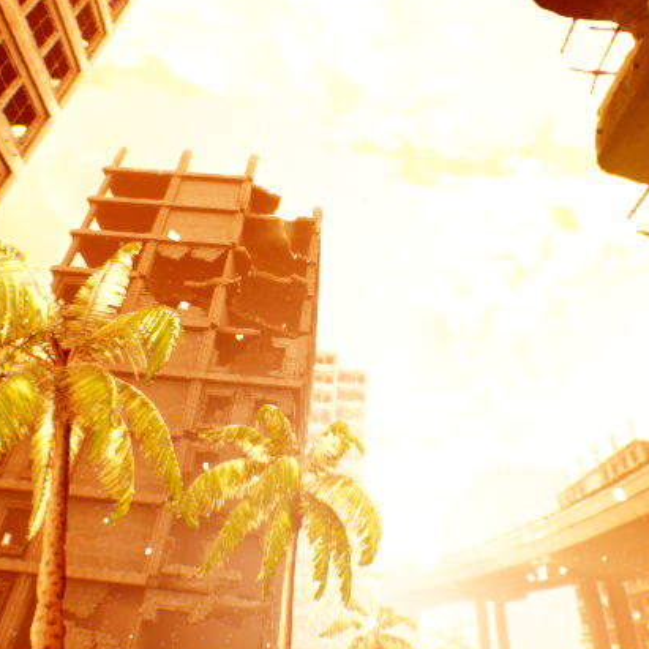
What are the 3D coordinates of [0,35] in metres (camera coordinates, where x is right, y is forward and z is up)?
(-9.71, 14.12, 8.67)

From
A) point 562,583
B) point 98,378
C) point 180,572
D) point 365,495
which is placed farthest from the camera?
point 562,583

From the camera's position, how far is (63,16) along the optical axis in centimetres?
1689

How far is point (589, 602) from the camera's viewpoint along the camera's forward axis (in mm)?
54403

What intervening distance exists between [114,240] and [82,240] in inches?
83.6

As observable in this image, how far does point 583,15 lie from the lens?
566cm

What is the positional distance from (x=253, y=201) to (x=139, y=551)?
2365 centimetres

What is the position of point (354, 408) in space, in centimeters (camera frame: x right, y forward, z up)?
(424, 7706, -1212)

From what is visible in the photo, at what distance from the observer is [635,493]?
4256cm

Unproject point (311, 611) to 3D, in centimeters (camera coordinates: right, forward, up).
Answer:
(-138, 5017, -2690)

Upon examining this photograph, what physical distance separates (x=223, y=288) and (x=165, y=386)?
672 centimetres

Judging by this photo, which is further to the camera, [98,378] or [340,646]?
[340,646]

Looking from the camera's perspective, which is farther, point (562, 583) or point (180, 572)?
point (562, 583)

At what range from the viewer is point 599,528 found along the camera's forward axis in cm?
4766

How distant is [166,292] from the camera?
3489 cm

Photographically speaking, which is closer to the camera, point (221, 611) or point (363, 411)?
point (221, 611)

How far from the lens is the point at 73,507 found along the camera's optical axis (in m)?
23.0

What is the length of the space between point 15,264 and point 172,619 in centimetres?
2196

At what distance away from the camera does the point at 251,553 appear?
101 ft

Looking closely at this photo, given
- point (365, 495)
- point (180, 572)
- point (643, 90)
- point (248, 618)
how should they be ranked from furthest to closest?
point (248, 618) → point (180, 572) → point (365, 495) → point (643, 90)

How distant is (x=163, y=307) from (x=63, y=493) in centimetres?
395

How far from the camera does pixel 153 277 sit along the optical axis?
32.1 m

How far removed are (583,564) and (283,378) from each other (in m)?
46.8
